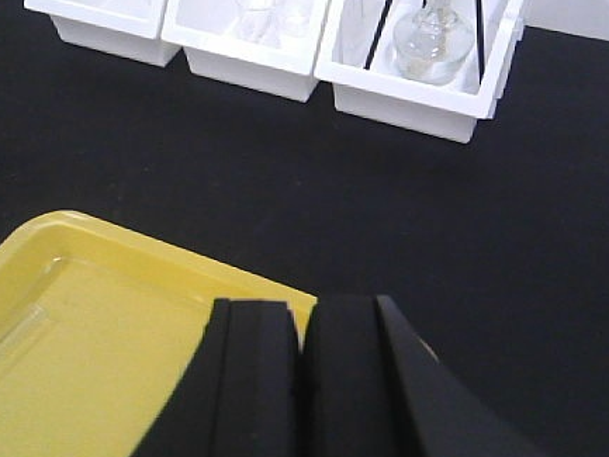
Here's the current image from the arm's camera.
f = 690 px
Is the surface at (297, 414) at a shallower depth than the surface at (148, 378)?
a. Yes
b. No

a

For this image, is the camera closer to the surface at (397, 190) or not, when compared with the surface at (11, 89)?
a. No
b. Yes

b

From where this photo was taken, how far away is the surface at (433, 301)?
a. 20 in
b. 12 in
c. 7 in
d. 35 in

a

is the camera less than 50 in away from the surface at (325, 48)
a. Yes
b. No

a

